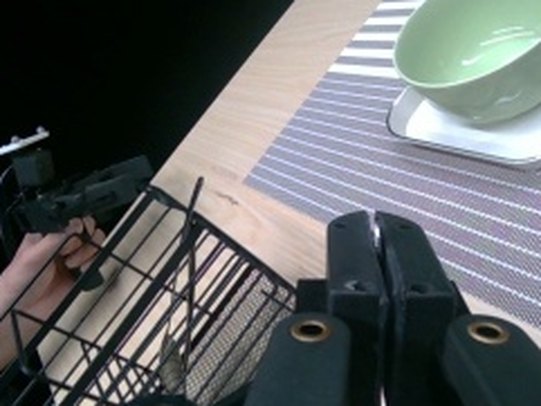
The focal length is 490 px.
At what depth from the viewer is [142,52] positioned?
1.19m

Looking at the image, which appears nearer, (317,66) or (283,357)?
(283,357)

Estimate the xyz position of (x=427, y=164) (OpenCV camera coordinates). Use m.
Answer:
(0.116, -0.028, 0.352)

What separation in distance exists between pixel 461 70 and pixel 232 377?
28.4cm

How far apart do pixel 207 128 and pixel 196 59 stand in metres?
0.69

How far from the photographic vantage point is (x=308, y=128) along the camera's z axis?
483mm

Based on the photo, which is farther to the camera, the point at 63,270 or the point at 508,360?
the point at 63,270

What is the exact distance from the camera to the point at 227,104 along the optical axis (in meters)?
0.64

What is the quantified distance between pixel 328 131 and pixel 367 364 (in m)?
0.40

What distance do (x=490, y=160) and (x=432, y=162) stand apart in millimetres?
58

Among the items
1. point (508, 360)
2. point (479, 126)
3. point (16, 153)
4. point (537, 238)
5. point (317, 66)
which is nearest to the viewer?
point (508, 360)

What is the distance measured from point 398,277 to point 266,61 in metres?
0.59

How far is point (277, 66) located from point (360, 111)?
0.20m

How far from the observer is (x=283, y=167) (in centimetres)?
47.4

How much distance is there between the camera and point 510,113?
0.30m

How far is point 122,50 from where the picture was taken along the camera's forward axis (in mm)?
1169

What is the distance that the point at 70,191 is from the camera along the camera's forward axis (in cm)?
49.7

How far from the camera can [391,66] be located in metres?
0.45

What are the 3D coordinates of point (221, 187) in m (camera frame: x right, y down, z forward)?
(-0.051, -0.016, 0.530)

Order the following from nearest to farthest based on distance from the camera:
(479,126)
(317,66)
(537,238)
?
(537,238) → (479,126) → (317,66)

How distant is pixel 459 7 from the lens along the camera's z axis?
13.74 inches

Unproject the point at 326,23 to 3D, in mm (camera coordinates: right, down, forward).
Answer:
(69, -217, 591)
